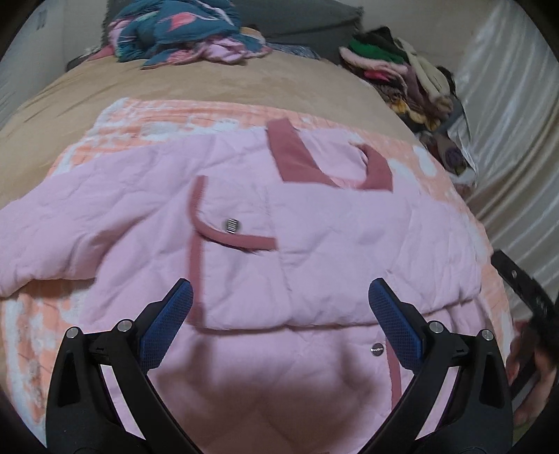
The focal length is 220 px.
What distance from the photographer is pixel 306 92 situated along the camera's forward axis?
0.626m

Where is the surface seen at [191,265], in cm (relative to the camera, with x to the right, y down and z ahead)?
(-7.0, 3.4, 16.0)

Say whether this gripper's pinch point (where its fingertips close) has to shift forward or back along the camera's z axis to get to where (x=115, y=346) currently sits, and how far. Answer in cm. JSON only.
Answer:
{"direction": "back", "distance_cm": 8.2}

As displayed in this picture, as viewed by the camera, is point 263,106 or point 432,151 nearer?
point 263,106

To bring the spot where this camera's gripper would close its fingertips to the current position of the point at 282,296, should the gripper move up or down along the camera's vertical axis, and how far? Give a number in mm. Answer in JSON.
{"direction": "down", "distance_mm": 21}

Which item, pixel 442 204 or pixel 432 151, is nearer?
pixel 442 204

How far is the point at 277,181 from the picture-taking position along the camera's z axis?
0.884 ft

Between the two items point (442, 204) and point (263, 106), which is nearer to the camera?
point (442, 204)

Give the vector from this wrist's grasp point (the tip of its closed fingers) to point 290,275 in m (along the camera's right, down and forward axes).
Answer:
(0.010, 0.008, 0.037)

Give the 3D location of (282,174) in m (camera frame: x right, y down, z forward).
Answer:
(0.005, -0.062, 0.276)

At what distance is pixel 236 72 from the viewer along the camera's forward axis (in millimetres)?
621

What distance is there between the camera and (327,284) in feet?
0.547

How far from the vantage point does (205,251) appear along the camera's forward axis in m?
0.170

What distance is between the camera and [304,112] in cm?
50.6

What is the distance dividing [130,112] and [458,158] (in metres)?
1.728

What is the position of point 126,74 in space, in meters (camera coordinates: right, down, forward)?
(-0.575, -0.558, 0.511)

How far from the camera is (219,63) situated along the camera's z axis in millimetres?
675

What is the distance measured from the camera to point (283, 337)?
16.0cm

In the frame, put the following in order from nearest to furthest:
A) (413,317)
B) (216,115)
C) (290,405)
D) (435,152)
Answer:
(413,317) → (290,405) → (216,115) → (435,152)

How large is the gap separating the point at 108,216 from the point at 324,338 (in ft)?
0.764

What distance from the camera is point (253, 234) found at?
0.610 ft

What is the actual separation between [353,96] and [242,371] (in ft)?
3.160

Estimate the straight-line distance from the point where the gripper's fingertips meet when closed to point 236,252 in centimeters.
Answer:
6.1

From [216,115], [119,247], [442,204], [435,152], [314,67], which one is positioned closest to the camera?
[119,247]

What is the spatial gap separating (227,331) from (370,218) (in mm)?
184

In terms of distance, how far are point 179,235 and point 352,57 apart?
1744mm

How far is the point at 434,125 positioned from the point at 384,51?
69.9 cm
